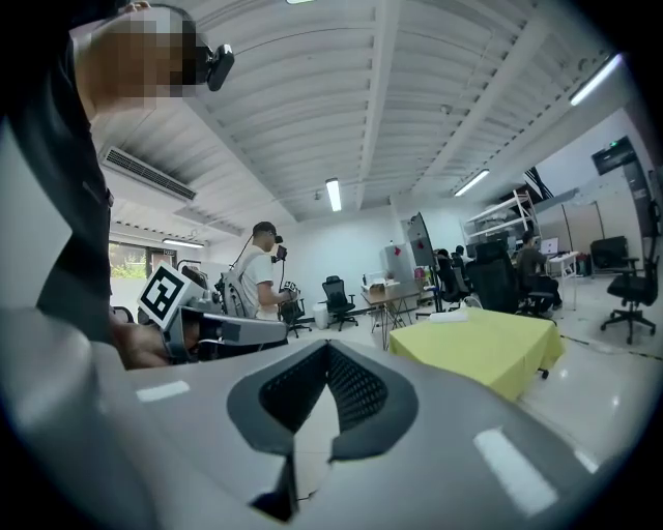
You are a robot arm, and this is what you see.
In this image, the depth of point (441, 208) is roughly 12.2 feet.
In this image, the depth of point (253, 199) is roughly 9.2 feet.
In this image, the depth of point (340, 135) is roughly 5.7 feet.
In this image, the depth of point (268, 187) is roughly 7.9 feet.
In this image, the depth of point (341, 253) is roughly 12.7 feet.
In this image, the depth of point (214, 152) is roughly 4.8 feet.
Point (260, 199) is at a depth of 9.5 feet.
